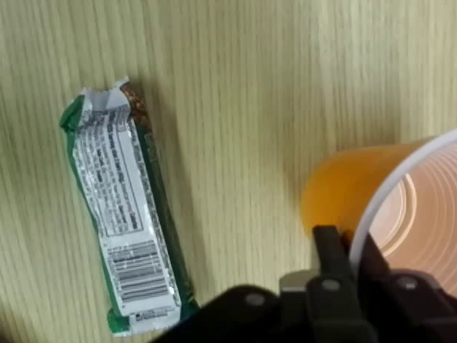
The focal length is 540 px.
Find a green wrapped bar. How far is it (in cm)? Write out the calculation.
Position in the image: (125, 217)
Edges: (91, 216), (167, 198)
Apparent size = √((167 − 91)² + (216 − 198)²) = 78 px
Real size ≈ 4.0 cm
Distance from the camera = focal length × real size ÷ apparent size = 540 × 4.0 ÷ 78 = 27.7 cm
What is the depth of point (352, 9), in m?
0.27
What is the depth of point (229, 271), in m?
0.31
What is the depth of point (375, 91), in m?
0.28
